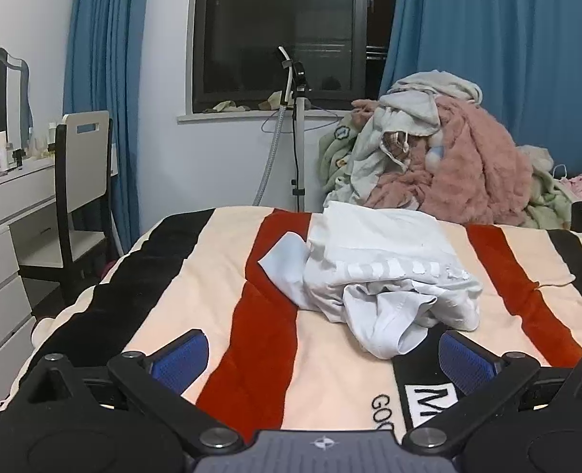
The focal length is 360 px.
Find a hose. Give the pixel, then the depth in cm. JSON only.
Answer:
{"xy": [273, 152], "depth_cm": 148.6}

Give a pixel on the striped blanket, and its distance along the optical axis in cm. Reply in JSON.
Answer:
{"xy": [243, 306], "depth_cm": 44.0}

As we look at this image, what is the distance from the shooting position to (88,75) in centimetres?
151.6

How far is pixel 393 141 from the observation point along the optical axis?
1195mm

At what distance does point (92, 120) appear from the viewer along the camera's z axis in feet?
3.70

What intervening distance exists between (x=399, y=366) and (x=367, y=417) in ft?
0.25

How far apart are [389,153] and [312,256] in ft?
2.81

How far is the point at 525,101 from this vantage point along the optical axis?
1466mm

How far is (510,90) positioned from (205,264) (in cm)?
175.1

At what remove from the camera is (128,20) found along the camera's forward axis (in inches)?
58.36

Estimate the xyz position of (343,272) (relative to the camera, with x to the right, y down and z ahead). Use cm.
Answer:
(5.8, 4.1, 39.9)

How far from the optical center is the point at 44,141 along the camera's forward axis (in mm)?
1409

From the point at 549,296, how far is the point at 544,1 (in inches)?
72.25

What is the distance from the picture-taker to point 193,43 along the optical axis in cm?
164.3

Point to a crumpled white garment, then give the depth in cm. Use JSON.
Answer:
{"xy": [388, 278], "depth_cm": 38.3}

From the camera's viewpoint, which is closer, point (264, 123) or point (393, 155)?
point (393, 155)

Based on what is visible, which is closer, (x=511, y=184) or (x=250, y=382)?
(x=250, y=382)

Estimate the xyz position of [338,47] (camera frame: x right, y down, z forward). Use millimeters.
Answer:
(226, -979, 1651)

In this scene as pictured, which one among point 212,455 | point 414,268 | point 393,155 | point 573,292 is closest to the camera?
point 212,455

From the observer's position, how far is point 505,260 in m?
0.56
